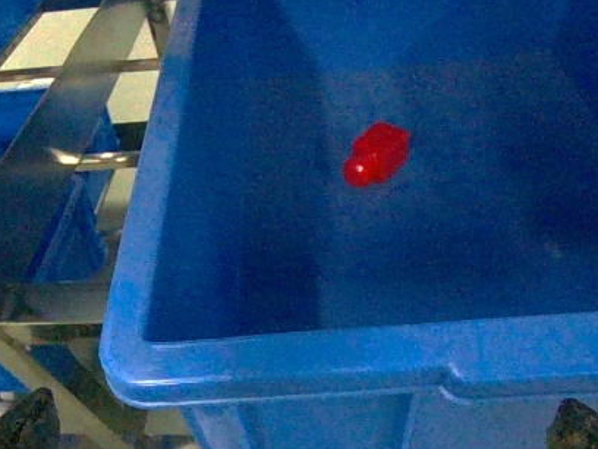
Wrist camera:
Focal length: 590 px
the small red block at pixel 374,153 width estimate: 4.4 cm
the small red block at pixel 374,153 len: 6.6 cm
the small red block at pixel 374,153 depth: 49.3 cm
